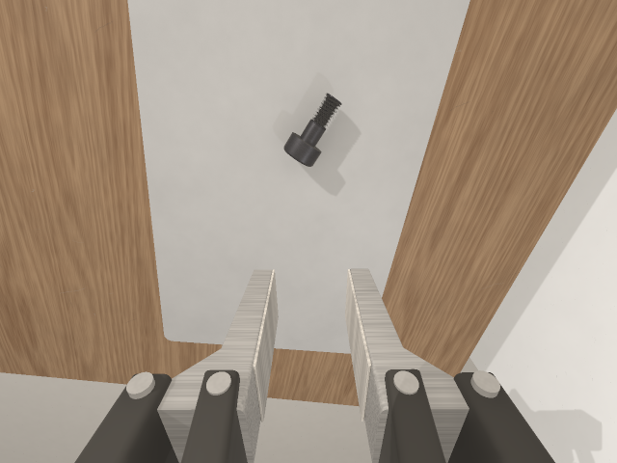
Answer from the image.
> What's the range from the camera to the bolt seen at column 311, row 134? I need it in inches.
That's 11.5 inches.
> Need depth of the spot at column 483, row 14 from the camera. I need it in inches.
About 11.0 inches from the camera.
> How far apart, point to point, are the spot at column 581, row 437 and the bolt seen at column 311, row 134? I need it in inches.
Roughly 25.0 inches.
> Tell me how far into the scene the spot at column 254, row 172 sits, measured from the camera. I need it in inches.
It's 13.2 inches away.
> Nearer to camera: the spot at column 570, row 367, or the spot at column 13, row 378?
Closer: the spot at column 570, row 367
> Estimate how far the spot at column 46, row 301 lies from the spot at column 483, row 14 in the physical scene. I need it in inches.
That's roughly 25.5 inches.
